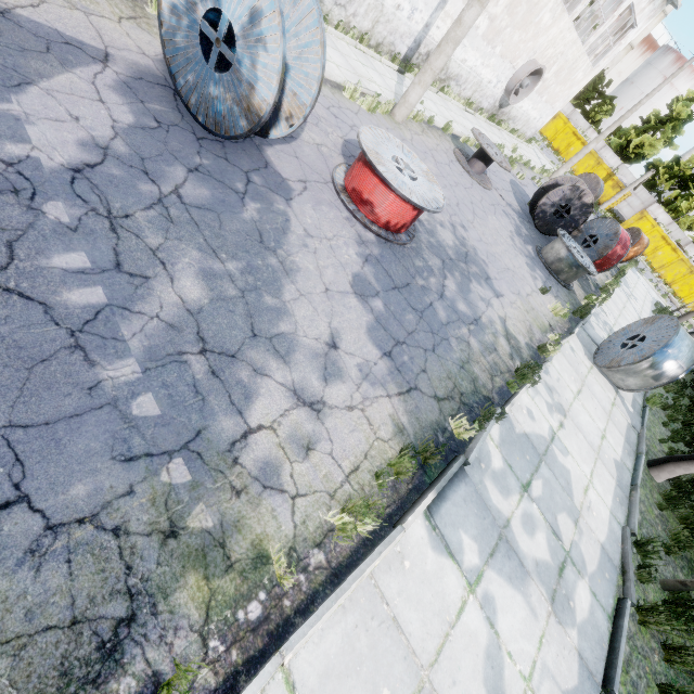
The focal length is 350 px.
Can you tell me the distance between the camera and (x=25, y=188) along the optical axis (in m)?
3.14

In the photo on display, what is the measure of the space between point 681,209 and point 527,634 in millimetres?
54389

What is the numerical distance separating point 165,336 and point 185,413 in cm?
76

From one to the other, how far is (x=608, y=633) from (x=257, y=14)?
8.87 meters

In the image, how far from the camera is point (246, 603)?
2.56m

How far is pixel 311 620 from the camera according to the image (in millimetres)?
2631

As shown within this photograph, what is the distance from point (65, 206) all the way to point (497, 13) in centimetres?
1983

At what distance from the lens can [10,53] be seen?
3.76 meters

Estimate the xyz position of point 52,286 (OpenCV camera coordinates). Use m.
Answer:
(-2.43, -0.50, 2.87)

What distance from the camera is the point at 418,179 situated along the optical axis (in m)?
6.54

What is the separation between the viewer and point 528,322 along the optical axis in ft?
28.3

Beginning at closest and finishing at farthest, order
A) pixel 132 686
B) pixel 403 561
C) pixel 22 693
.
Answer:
1. pixel 22 693
2. pixel 132 686
3. pixel 403 561

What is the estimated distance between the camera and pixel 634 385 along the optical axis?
9.05 metres

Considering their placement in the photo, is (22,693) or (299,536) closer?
(22,693)

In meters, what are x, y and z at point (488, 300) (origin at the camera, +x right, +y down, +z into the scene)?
(3.21, -1.04, 7.86)

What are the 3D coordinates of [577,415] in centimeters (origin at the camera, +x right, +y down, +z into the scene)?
(501, 150, 754)

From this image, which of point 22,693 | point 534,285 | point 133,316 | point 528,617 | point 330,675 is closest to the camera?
point 22,693

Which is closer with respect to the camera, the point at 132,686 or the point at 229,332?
the point at 132,686

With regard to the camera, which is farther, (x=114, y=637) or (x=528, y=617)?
(x=528, y=617)

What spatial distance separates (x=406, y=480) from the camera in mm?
3973

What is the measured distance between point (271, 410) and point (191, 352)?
935mm

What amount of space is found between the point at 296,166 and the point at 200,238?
2.84m

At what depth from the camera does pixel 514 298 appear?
888 cm
